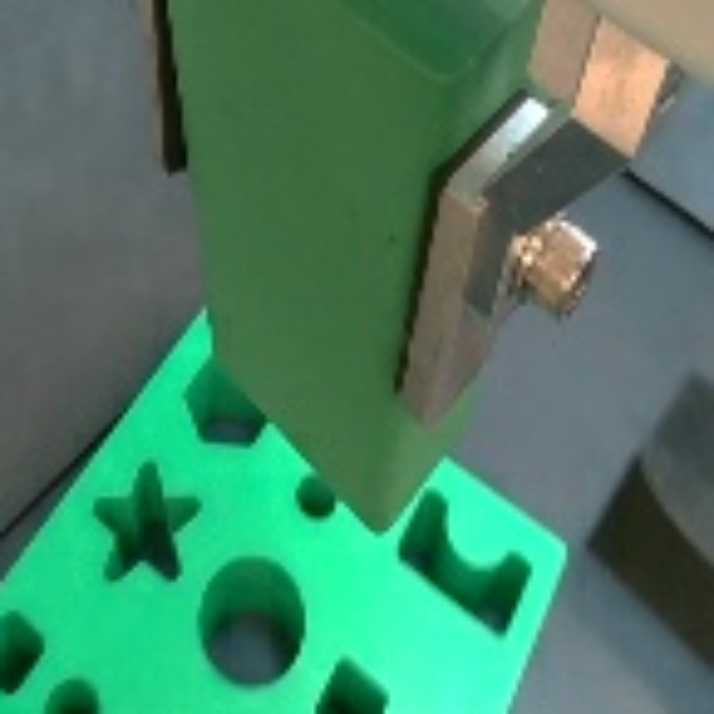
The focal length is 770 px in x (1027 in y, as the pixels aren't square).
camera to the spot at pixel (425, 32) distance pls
~10.2 cm
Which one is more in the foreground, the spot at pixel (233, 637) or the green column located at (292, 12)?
the green column located at (292, 12)
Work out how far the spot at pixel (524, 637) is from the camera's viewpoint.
~38.9 cm
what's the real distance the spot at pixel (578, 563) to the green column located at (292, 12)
~40.6 cm
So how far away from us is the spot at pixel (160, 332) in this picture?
~48.9 cm
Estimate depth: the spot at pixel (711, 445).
~50.0 cm
